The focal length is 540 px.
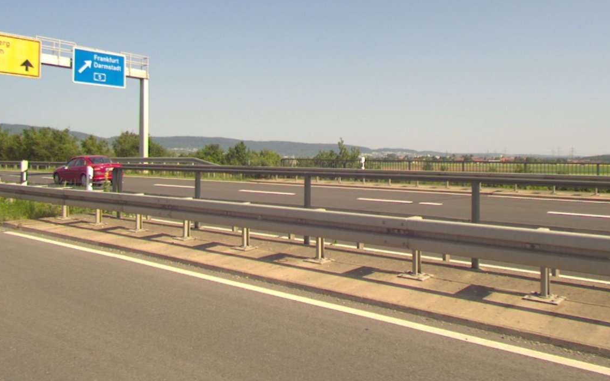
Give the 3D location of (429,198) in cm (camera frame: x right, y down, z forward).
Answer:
(430, 25, 1845)

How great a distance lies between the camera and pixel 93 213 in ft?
32.8

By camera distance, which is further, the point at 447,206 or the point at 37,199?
the point at 447,206

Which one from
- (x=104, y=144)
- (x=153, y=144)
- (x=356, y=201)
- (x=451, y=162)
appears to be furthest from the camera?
(x=104, y=144)

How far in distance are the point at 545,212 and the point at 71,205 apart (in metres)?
11.3

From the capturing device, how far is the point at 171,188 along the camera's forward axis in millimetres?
24777

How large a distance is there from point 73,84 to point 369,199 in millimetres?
21872

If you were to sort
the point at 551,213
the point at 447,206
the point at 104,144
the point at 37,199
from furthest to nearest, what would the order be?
the point at 104,144 → the point at 447,206 → the point at 551,213 → the point at 37,199

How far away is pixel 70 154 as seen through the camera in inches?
2009

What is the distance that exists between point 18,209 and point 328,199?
9780 millimetres

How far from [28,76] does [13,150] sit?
96.8 feet

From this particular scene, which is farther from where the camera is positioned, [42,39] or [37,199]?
[42,39]

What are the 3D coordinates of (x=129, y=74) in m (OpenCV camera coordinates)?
(-11.58, -7.47, 35.13)

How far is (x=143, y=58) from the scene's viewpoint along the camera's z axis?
36.0 metres

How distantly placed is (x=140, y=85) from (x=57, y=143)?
1995 centimetres

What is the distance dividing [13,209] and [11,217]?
333 mm

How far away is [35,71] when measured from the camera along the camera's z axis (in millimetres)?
30214

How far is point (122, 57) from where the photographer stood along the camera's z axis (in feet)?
113

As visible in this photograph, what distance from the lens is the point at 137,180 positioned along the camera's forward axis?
79.4ft

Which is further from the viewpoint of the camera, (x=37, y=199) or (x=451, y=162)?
(x=451, y=162)

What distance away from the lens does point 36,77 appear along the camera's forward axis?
99.3ft

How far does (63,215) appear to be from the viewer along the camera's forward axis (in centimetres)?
1086

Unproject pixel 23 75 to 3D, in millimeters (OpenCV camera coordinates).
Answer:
(-15708, -6248, 29737)
